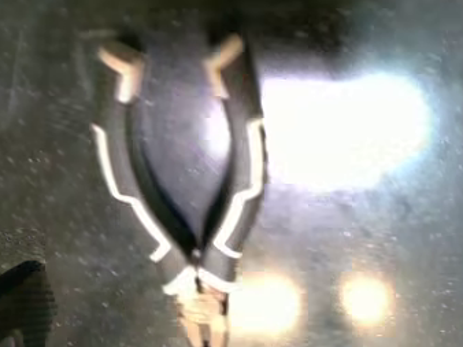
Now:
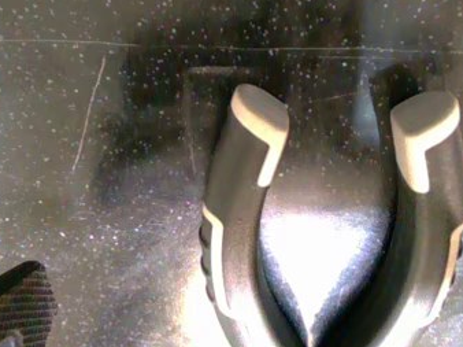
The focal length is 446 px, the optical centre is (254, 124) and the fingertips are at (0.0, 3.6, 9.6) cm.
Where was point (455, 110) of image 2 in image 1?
[238, 43]
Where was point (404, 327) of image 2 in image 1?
[237, 200]
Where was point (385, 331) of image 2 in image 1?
[227, 207]
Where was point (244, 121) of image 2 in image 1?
[108, 62]
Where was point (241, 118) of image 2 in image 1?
[106, 60]
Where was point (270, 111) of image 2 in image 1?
[124, 54]
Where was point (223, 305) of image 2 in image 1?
[116, 192]
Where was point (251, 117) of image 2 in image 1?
[112, 59]
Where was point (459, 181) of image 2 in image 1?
[249, 89]
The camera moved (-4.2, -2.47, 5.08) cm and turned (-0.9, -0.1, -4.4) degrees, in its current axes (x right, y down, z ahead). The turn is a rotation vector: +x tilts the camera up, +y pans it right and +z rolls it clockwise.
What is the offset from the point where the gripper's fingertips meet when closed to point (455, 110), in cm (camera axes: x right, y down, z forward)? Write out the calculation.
Match in image 1: (238, 43)
Lens distortion: small
With the camera's turn undone = (238, 43) rotated by (0.9, 0.1, 4.4) degrees = (245, 35)
Shift in x = 245 - 455 = -210 px
Pixels from centre = 245 - 254 = -9 px
Depth = (focal length * move right - pixels from centre * move ahead) / shift = (446 * (-4.2) - (-9) * 5.08) / (-210) = (-1873.2 - (-45.72)) / (-210) = -1827.48 / (-210) = 8.7 cm
Right of the camera = (x - centre x) * depth / focal length = (455 - 254) * 8.7 / 446 = 3.9 cm
Down from the camera = (y - centre y) * depth / focal length = (110 - 124) * 8.7 / 446 = -0.3 cm
Offset = (right, down, depth) - fingertips = (3.9, -0.3, 8.7) - (0.0, 3.6, 9.6) = (3.9, -3.9, -0.9) cm
Between the fingers? no
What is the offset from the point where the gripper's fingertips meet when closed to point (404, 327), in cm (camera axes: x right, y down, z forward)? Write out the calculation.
Match in image 1: (237, 200)
Lens distortion: small
With the camera's turn undone = (237, 200) rotated by (0.9, 0.1, 4.4) degrees = (232, 191)
Shift in x = 232 - 404 = -172 px
Pixels from centre = 232 - 254 = -22 px
Depth = (focal length * move right - pixels from centre * move ahead) / shift = (446 * (-4.2) - (-22) * 5.08) / (-172) = (-1873.2 - (-111.76)) / (-172) = -1761.44 / (-172) = 10.2 cm
Right of the camera = (x - centre x) * depth / focal length = (404 - 254) * 10.2 / 446 = 3.4 cm
Down from the camera = (y - centre y) * depth / focal length = (327 - 124) * 10.2 / 446 = 4.6 cm
Offset = (right, down, depth) - fingertips = (3.4, 4.6, 10.2) - (0.0, 3.6, 9.6) = (3.4, 1.0, 0.6) cm
Between the fingers? maybe
